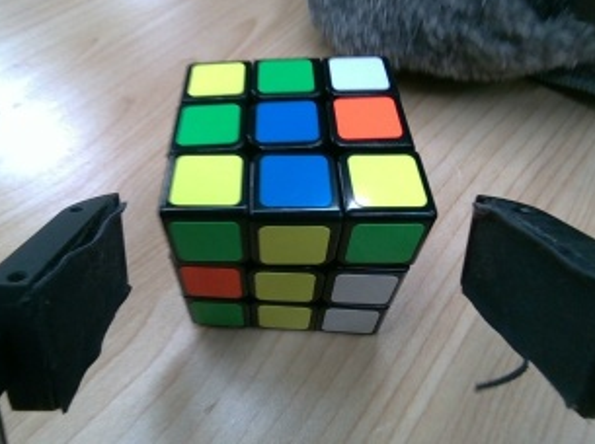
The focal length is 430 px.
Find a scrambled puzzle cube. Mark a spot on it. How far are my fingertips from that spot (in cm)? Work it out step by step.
Where the fingertips would meet: at (287, 238), depth ≈ 11.4 cm
Scrambled puzzle cube: at (299, 205), depth ≈ 7.5 cm
Ahead = object depth - fingertip depth = 7.5 - 11.4 = -3.9 cm
Right of the fingertips ≈ -0.1 cm
Down from the fingertips ≈ -0.8 cm
Straight-line distance = √(ahead² + right² + down²) = √((-3.9)² + (-0.1)² + (-0.8)²) = 4.0 cm
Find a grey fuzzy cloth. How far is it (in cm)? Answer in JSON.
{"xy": [475, 28], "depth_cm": 15.9}
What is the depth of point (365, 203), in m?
0.07
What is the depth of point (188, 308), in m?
0.12
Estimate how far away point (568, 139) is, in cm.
16.9
